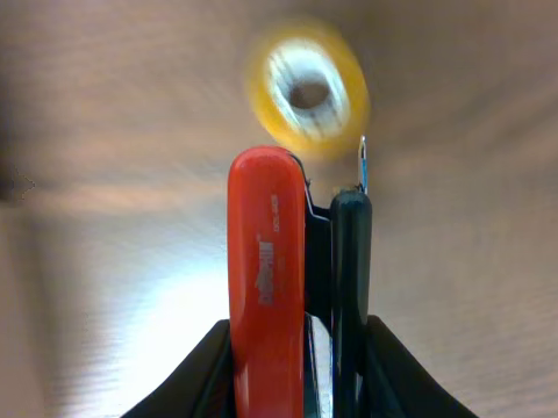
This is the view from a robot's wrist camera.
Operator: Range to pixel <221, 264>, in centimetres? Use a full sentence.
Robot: Pixel <221, 264> lies at roughly 20.2 cm from the camera.
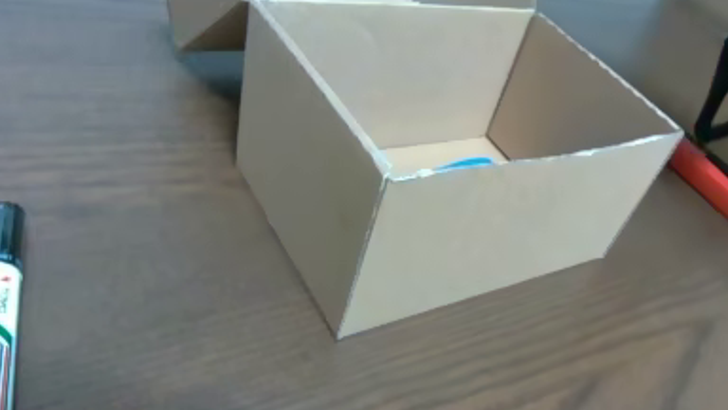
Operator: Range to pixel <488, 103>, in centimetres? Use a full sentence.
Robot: Pixel <488, 103> lies at roughly 43.5 cm from the camera.
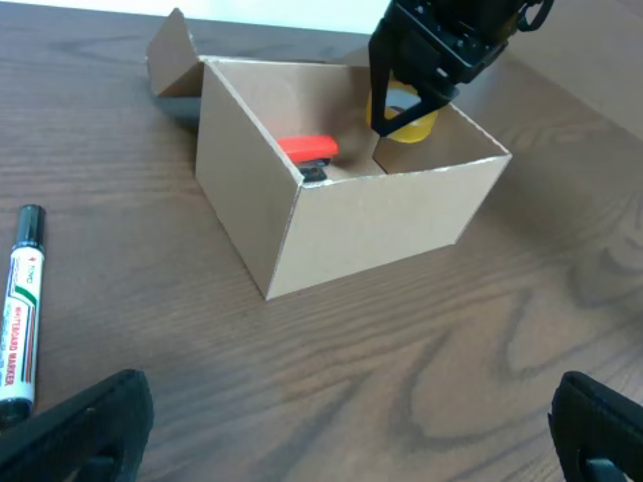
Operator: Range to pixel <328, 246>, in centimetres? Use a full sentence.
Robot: Pixel <328, 246> lies at roughly 28.0 cm from the camera.
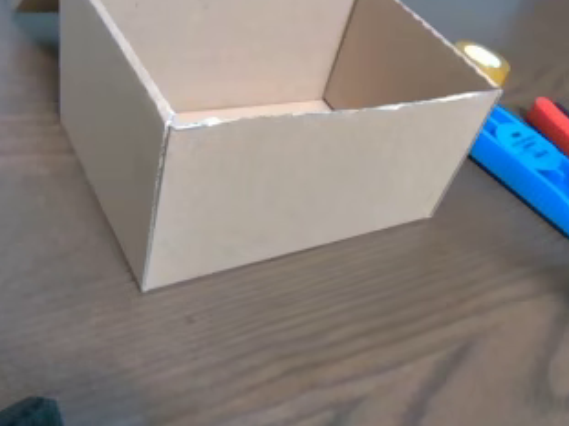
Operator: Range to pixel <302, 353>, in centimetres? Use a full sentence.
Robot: Pixel <302, 353> lies at roughly 28.3 cm from the camera.
